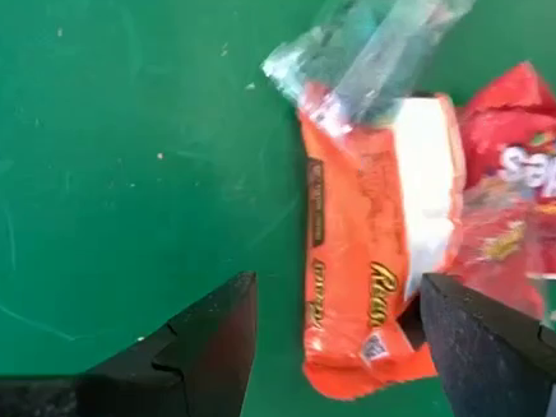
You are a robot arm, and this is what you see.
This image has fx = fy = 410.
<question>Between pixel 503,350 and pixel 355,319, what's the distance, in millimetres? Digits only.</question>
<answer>42</answer>
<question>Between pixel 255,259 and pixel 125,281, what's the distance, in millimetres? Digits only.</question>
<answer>33</answer>
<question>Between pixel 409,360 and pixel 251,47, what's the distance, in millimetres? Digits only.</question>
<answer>94</answer>
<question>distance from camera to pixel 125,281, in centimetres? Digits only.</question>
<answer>10.4</answer>
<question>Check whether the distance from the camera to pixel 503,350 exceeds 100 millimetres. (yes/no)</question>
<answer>no</answer>
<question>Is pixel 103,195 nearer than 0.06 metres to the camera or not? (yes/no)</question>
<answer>no</answer>
